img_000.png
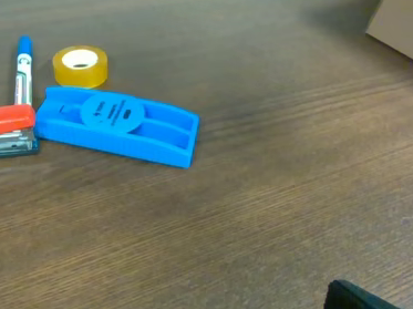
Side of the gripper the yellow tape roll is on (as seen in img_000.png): left
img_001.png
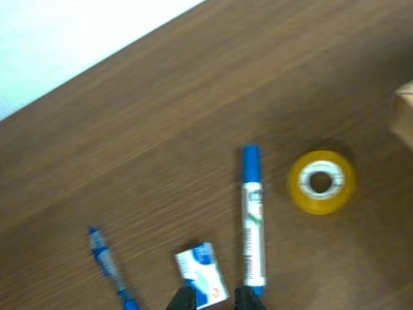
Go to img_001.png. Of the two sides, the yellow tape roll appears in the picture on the right.
